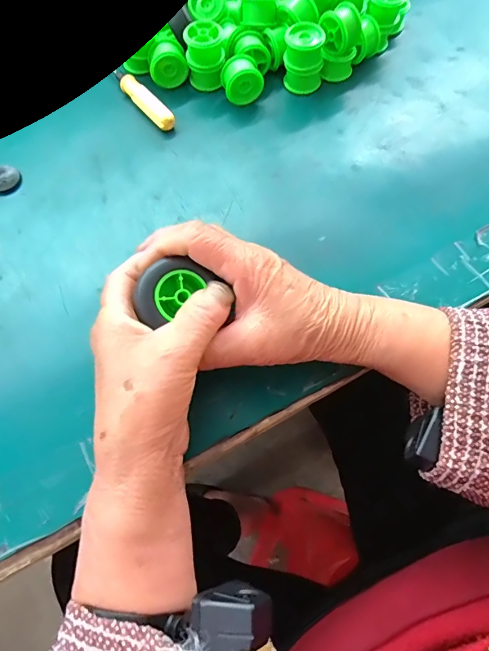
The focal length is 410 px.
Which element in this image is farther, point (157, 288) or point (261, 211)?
point (261, 211)

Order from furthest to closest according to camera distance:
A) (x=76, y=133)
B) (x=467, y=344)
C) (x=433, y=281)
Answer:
(x=76, y=133) → (x=433, y=281) → (x=467, y=344)

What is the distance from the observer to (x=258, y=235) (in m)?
0.321

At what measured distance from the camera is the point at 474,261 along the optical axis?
0.986ft

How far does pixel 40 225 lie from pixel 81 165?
0.208 ft

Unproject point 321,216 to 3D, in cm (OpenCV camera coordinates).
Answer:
(5.9, -8.4, 31.9)

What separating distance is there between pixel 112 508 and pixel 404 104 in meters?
0.391

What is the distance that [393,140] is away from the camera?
35.3 cm

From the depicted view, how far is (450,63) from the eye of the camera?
0.390m

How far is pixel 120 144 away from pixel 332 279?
21.5 cm

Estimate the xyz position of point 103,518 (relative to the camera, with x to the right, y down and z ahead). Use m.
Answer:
(-0.066, 0.090, 0.192)

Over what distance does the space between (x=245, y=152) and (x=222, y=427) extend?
232 millimetres

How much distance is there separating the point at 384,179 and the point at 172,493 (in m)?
0.284

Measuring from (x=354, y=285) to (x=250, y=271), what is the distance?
0.106m

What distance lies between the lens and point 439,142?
1.148 feet

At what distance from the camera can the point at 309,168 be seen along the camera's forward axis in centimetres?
33.5

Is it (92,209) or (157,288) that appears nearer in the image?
(157,288)

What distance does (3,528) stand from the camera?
233 mm

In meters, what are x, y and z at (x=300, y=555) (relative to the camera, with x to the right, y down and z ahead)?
(0.070, 0.285, 0.509)

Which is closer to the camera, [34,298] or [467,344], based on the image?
[467,344]

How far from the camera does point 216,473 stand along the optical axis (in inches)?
36.08

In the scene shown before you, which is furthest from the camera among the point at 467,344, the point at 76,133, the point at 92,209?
the point at 76,133

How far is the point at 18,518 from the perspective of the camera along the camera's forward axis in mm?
234
